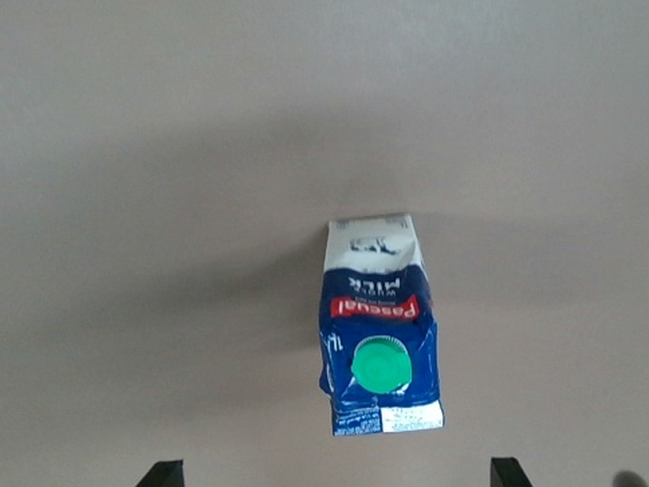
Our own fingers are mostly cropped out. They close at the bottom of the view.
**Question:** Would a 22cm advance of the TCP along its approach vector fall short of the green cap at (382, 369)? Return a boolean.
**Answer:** False

